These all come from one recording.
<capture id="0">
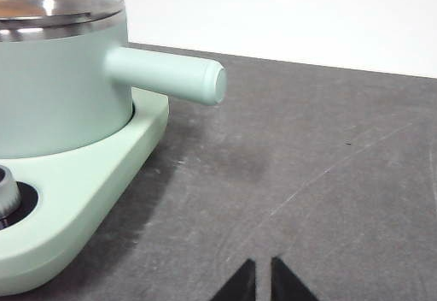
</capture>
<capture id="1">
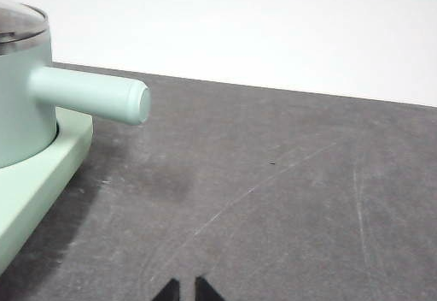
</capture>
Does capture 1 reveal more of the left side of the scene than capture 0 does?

no

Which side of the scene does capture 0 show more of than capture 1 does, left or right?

left

